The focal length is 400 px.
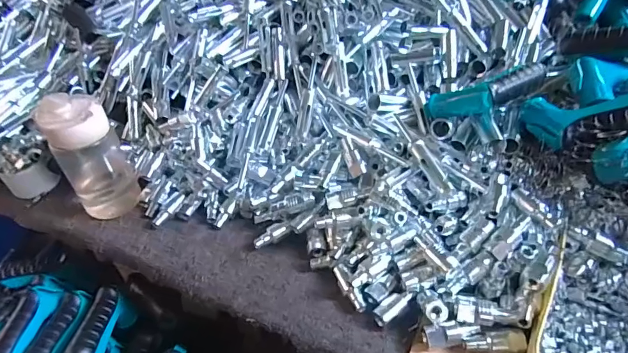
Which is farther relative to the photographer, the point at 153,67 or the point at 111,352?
the point at 153,67

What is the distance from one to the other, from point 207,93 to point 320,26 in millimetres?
187

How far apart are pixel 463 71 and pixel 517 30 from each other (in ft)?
0.352

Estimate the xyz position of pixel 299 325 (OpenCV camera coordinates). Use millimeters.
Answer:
(-14, 149, 399)

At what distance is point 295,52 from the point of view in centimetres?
58.4

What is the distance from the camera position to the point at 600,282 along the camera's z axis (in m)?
0.377

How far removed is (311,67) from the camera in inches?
22.57

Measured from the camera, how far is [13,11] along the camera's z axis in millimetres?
801

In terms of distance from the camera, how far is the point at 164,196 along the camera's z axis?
52.8cm

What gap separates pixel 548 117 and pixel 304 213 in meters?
0.294

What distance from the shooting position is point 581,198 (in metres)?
0.406

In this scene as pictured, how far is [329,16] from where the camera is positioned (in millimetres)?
567

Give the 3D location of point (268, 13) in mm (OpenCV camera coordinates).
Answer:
(-70, -249, 612)

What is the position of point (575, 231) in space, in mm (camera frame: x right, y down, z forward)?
(257, 54, 393)

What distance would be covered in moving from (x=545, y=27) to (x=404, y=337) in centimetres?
49.7

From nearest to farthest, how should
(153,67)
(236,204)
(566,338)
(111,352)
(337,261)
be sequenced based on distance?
(566,338) → (337,261) → (236,204) → (111,352) → (153,67)

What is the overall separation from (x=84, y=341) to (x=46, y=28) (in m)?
0.580

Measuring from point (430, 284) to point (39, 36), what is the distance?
80.0 centimetres

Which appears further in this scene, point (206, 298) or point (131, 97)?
point (131, 97)

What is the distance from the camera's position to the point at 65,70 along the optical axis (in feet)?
2.332

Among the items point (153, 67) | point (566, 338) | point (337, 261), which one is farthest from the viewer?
point (153, 67)

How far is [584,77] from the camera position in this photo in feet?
1.507
